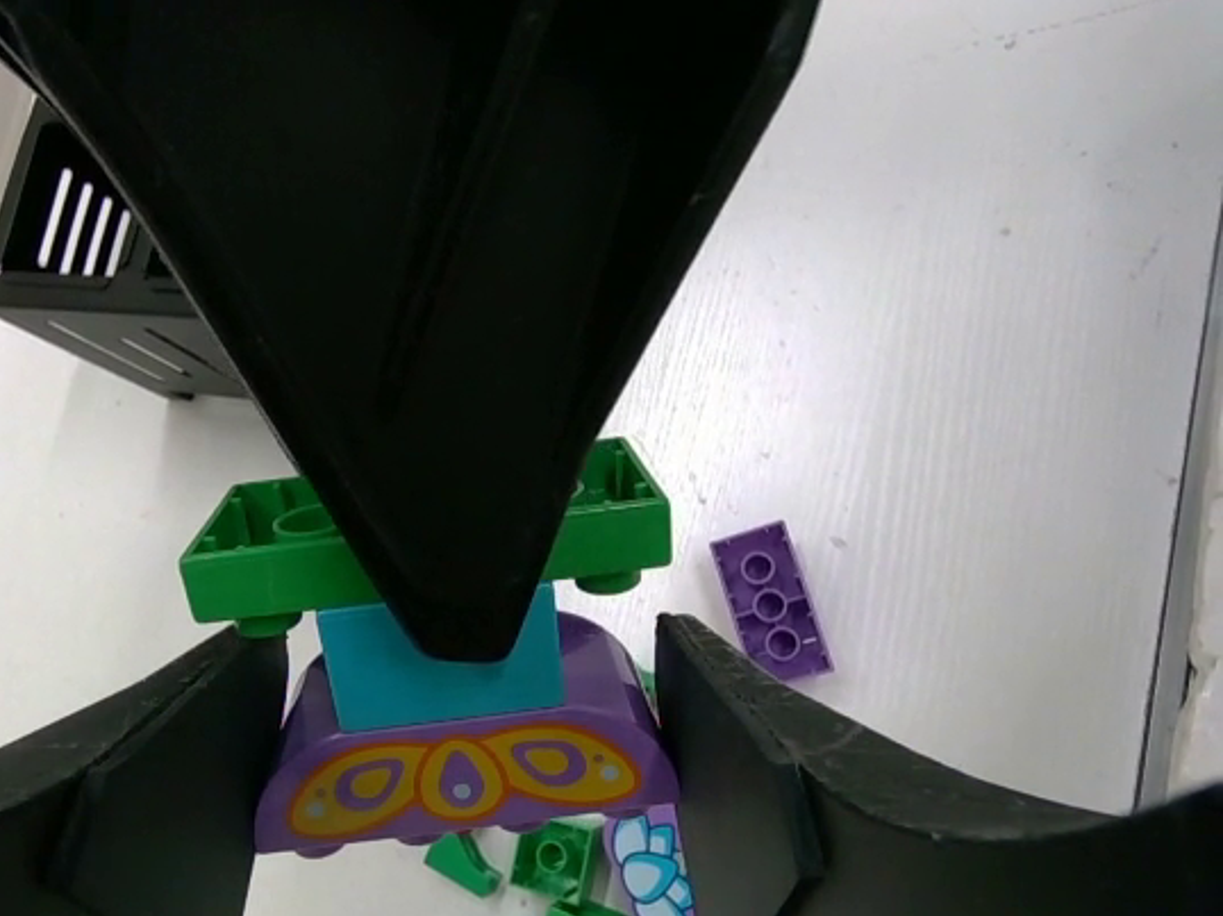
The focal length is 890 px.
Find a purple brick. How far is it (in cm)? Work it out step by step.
Location: (755, 560)
Opposite edges: (736, 618), (807, 595)
Span in the image = √((807 − 736)² + (618 − 595)²) = 75 px
True span ≈ 2.9 cm
Depth = focal length × true span ÷ span in the image = 890 × 2.9 ÷ 75 = 34.4 cm
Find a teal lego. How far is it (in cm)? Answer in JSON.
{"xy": [387, 685], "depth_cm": 12.4}
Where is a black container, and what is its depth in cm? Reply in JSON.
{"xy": [82, 242], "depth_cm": 44.2}
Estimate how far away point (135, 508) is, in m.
0.517
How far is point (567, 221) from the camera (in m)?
0.091
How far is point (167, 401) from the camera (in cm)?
52.3
